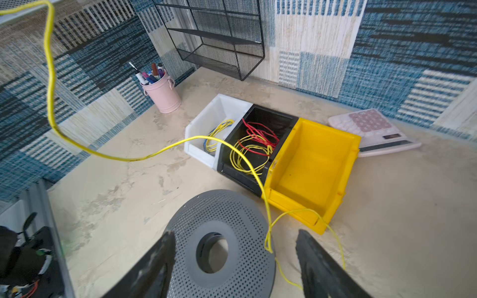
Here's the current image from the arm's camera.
[request] If I slice the image with a vertical cut through the gripper, which piece, left or right, would contain the pink calculator?
[reply] right
[request] If a robot misplaced the pink calculator onto the grey perforated spool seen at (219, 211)'s location, which direction in the image fixes it, left or right?
[reply] right
[request] If objects were handed over in order from the top of the image to the bottom, which of the pink calculator or the grey perforated spool would be handed over first?
[reply] the pink calculator
